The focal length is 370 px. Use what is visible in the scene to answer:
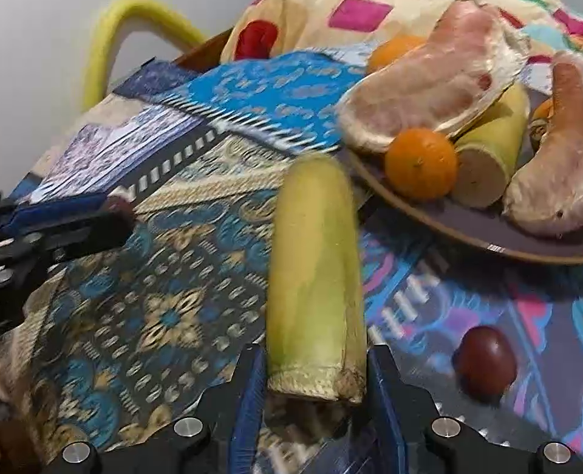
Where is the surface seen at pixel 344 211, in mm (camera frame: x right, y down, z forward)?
(21, -10, 151)

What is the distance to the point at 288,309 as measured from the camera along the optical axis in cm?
12.2

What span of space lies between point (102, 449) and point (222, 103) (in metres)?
0.263

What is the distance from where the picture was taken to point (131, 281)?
0.585ft

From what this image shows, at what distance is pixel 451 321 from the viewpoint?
0.458ft

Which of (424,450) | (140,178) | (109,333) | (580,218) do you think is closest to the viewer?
(424,450)

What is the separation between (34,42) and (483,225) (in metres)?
1.205

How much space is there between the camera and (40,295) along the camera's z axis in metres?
0.178

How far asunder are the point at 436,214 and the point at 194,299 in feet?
0.382

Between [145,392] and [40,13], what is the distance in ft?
3.869

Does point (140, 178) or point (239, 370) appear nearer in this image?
point (239, 370)

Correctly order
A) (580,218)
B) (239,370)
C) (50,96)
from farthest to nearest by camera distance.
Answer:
(50,96) → (580,218) → (239,370)

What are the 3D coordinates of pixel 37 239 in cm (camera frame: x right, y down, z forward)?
(-9.7, -0.1, 12.0)

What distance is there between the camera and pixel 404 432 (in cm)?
7.2

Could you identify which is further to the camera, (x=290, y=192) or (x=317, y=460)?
(x=290, y=192)

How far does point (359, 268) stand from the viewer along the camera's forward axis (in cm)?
13.8

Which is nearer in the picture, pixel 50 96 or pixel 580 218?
pixel 580 218

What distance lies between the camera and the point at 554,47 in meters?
0.341

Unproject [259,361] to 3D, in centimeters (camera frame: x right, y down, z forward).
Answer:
(-1.0, 3.7, 10.7)

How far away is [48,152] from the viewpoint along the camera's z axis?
1.566 feet

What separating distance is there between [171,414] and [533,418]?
138mm

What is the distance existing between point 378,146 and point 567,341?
0.126 metres

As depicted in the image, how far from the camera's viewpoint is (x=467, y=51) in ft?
0.519
